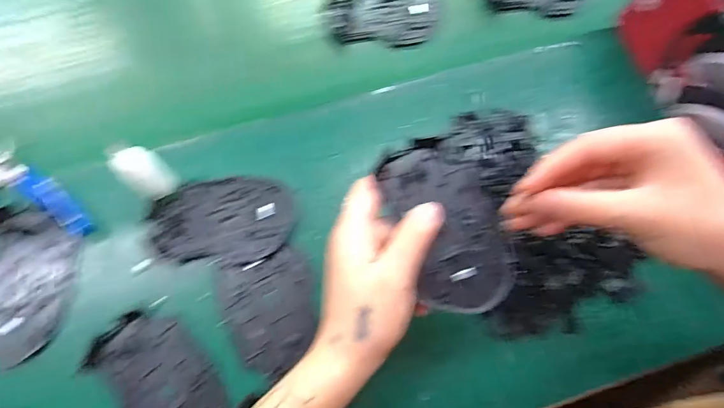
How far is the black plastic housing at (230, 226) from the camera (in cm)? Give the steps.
Edge pixels: (146, 219), (295, 219)
True size: about 12.3 cm
Size in the image = 295 - 146 = 149 px
Focal length: about 410 px
Distance from the camera = focal length * true size / size in the image = 410 * 12.3 / 149 = 33.8 cm
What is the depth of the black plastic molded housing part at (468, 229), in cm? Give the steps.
Edge pixels: (415, 149), (479, 313)
True size: about 11.6 cm
Size in the image = sqrt((479 - 415)^2 + (313 - 149)^2) = 176 px
Distance from the camera = focal length * true size / size in the image = 410 * 11.6 / 176 = 27.0 cm
